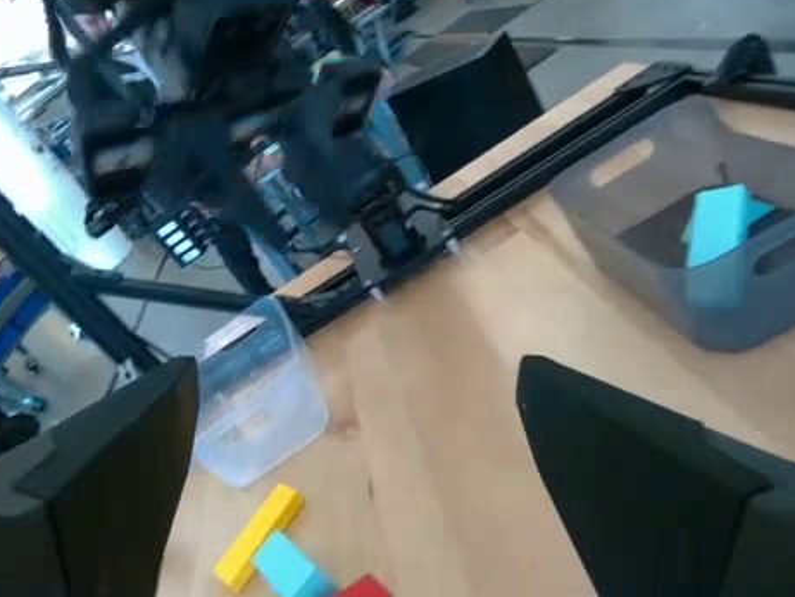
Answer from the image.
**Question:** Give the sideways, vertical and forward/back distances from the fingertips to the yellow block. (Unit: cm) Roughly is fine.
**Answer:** 4 left, then 29 down, then 27 forward

